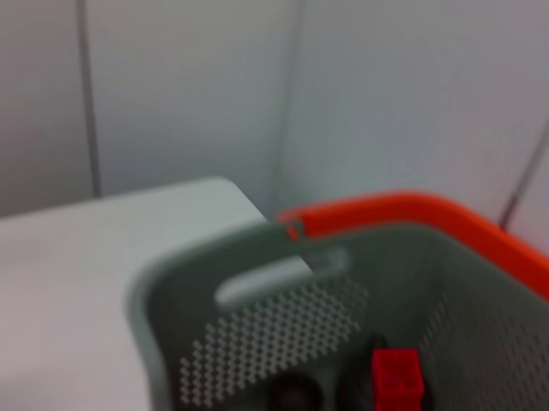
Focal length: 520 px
depth separation the spot at 120,12 to the spot at 219,86: 3.9 inches
depth separation the spot at 35,386 to the spot at 198,205: 9.6 inches
depth separation the spot at 222,333 to the spot at 70,65: 11.3 inches
